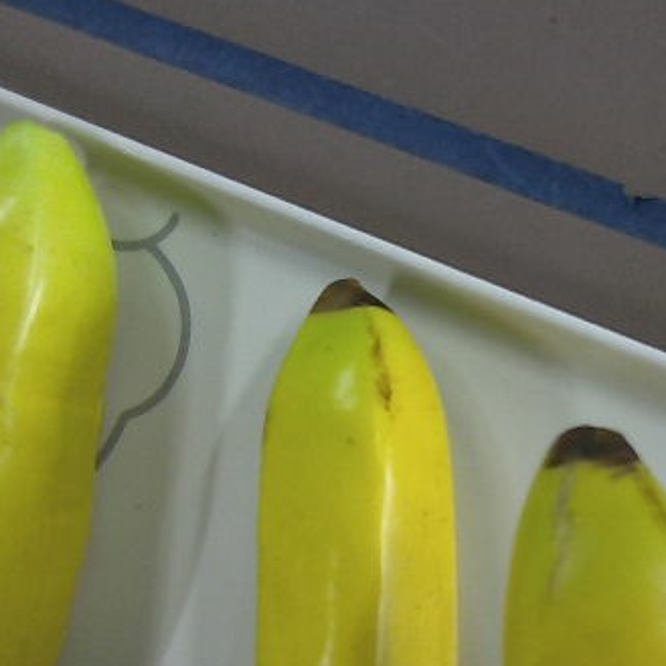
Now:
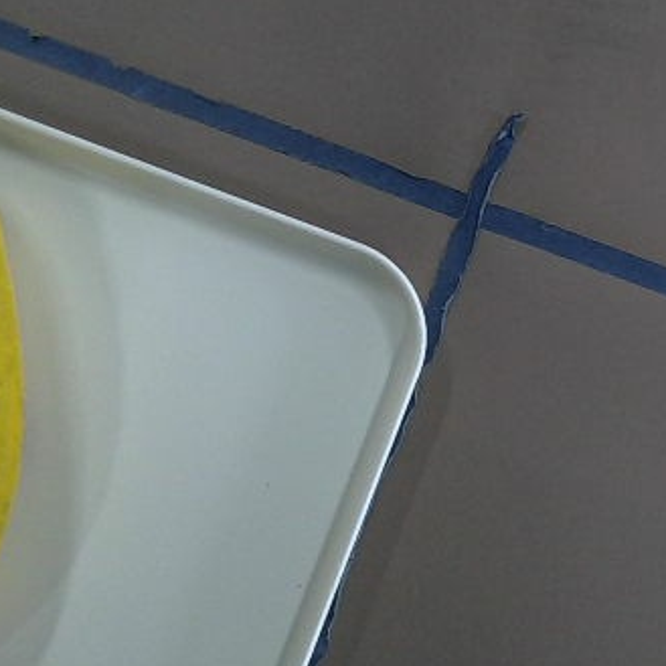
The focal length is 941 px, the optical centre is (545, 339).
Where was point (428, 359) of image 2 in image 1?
out of view
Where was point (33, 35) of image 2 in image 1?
[632, 195]
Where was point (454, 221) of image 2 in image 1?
out of view
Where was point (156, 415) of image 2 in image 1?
out of view
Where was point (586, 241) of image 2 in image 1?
out of view
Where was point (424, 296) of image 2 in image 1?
out of view
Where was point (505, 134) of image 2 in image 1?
out of view
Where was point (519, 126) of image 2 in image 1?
out of view
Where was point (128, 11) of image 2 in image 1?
out of view
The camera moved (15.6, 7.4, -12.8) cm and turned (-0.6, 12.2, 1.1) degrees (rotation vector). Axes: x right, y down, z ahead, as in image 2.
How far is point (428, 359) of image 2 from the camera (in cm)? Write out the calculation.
Same point in image 1: out of view, so can't triangulate
Estimated depth ≈ 33.9 cm
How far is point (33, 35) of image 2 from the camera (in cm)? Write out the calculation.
Same point in image 1: (632, 195)
Lens distortion: small
Corrected for the turn = (632, 195) rotated by (0.6, -12.2, -1.1) degrees = (428, 185)
Shift in x = 428 − 33 = 395 px
Pixels from centre = 428 − 545 = -117 px
Depth = (focal length × move right − pixels from centre × move ahead) ÷ shift = (941 × 15.6 − (-117) × (-12.8)) ÷ 395 = (14679.6 − 1497.6) ÷ 395 = 13182 ÷ 395 = 33.4 cm
